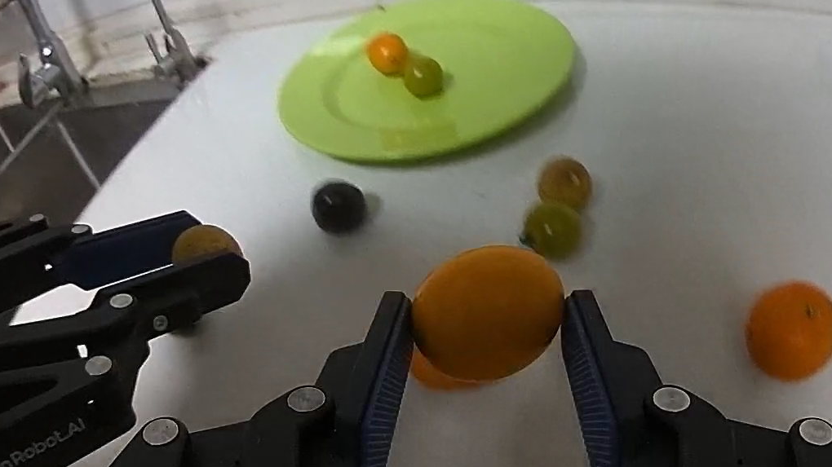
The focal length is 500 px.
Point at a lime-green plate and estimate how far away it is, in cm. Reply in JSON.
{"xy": [504, 55], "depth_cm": 37.1}
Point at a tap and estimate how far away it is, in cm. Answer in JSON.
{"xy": [178, 59], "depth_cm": 45.9}
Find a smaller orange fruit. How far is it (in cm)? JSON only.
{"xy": [387, 51], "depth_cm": 36.1}
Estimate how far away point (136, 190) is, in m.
0.326
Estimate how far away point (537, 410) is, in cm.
18.3
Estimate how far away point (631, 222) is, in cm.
24.9
